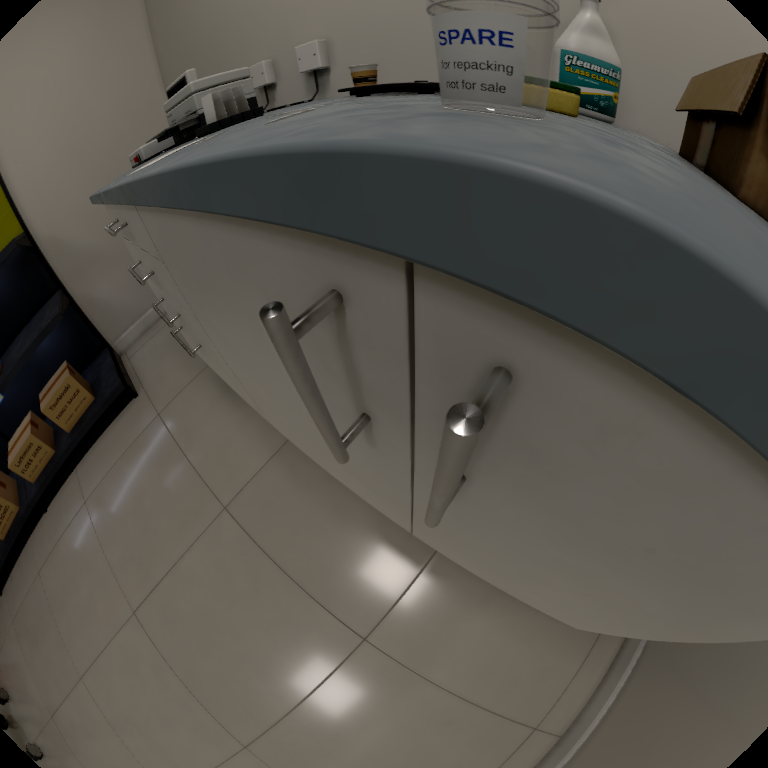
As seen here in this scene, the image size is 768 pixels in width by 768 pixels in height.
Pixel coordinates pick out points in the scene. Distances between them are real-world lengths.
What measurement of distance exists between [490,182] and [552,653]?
1.034 m

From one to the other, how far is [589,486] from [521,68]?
195mm

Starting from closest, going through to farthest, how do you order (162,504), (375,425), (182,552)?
(375,425) < (182,552) < (162,504)

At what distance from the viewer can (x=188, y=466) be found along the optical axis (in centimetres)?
97.6

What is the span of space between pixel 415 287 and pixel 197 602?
1.107 meters

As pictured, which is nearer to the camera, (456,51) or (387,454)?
(456,51)

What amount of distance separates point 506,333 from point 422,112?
92 millimetres

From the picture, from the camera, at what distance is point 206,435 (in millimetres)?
1050

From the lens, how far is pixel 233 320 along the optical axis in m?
0.337

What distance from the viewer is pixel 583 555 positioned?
188 millimetres

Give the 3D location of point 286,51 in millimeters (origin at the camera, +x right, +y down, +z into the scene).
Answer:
(-275, -937, 477)

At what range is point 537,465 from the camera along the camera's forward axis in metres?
0.149

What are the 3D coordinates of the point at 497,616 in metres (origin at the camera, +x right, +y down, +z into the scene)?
(0.309, 0.634, 0.641)

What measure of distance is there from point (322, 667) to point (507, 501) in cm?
82.9

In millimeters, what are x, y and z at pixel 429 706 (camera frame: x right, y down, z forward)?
(121, 860, 499)

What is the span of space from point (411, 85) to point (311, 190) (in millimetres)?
373

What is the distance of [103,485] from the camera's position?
0.926 metres

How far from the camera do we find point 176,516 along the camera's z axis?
33.90 inches

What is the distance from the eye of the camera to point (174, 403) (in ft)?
3.787

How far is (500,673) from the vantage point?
0.535 m

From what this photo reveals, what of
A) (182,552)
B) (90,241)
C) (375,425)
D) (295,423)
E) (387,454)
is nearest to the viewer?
(375,425)

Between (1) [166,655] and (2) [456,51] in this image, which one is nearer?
(2) [456,51]

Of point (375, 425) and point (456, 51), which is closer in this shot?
point (456, 51)
